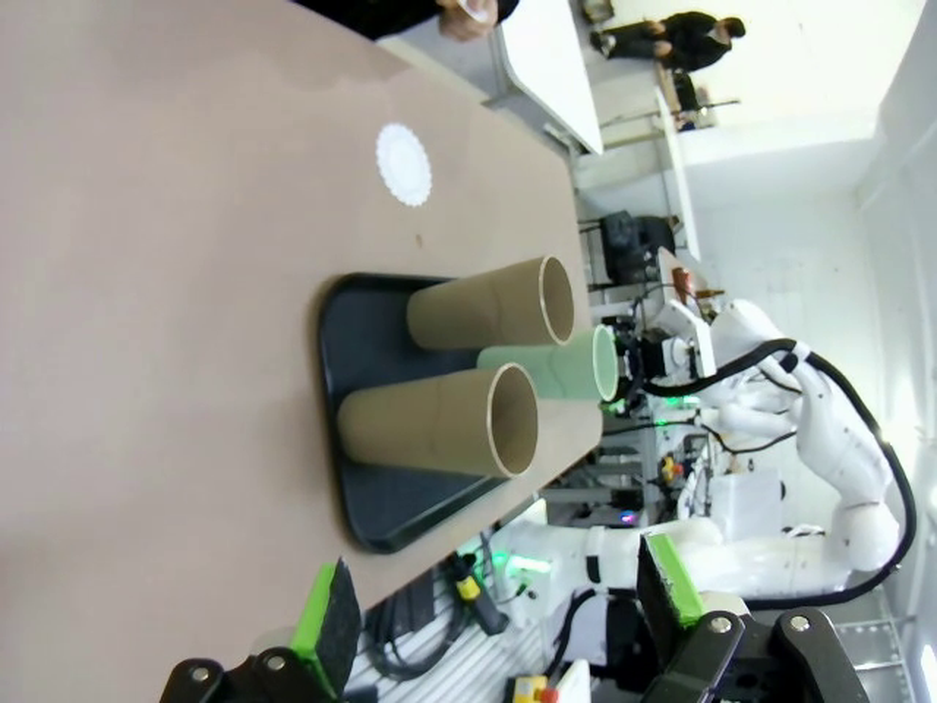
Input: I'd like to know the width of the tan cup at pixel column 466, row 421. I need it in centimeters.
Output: around 7.1 centimeters
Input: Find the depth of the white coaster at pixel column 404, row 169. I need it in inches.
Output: around 22.4 inches
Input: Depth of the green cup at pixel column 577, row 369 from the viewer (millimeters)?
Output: around 601 millimeters
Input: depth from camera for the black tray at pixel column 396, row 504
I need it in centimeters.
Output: around 50.6 centimeters
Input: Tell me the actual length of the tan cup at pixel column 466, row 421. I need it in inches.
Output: around 6.6 inches
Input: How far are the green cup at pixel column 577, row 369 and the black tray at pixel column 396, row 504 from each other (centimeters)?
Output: around 25.3 centimeters
